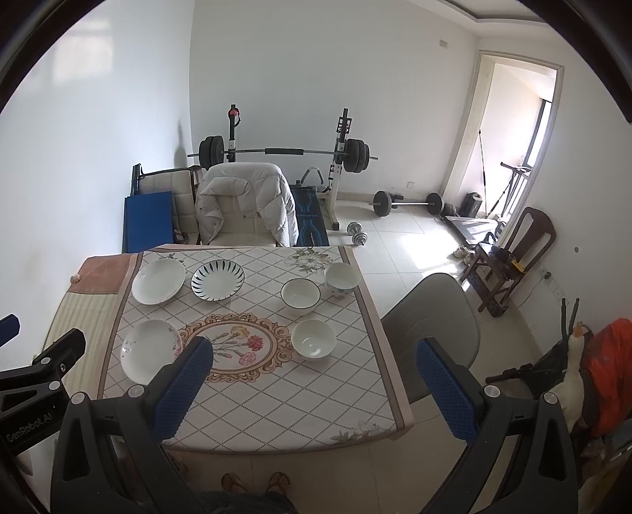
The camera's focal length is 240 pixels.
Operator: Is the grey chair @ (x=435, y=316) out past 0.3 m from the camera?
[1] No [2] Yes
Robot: 2
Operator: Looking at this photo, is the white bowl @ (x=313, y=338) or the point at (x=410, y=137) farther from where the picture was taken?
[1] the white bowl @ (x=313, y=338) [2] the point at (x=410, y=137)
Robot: 2
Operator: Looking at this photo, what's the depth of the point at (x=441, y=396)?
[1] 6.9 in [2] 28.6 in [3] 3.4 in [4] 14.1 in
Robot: 3
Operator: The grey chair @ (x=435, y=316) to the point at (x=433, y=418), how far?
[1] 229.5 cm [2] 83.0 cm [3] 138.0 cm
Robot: 2
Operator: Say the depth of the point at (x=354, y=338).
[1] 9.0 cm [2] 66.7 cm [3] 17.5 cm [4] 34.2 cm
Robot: 2
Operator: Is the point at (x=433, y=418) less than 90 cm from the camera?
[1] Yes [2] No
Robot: 2
